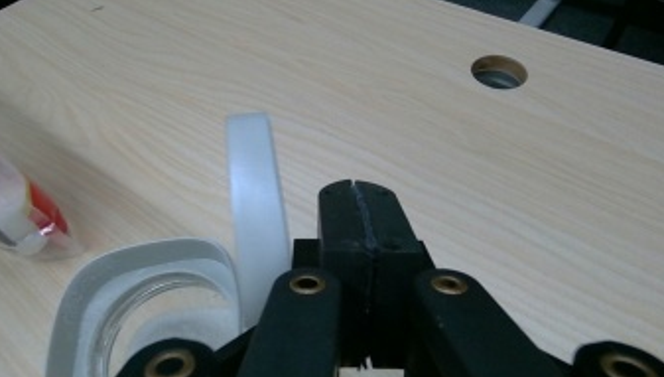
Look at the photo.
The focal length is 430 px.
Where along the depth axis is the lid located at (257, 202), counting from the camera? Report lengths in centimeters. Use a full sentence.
Measured from the camera, the lid located at (257, 202) is 9.5 centimeters away.

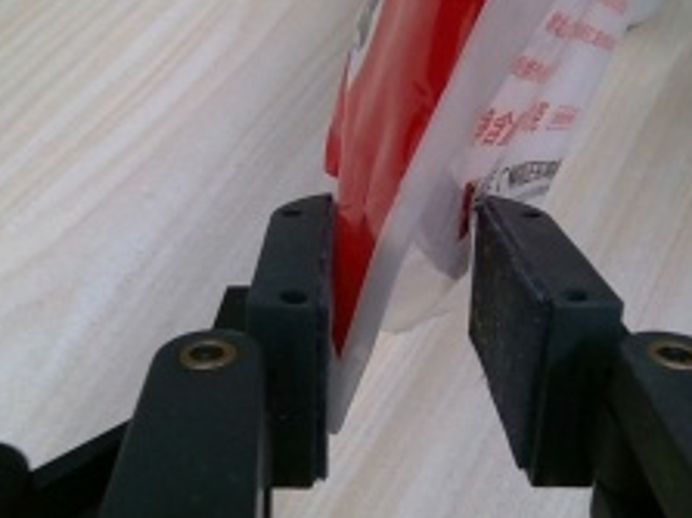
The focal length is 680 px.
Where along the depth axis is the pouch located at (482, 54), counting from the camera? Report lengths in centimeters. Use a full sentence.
Measured from the camera, the pouch located at (482, 54) is 9.0 centimeters away.

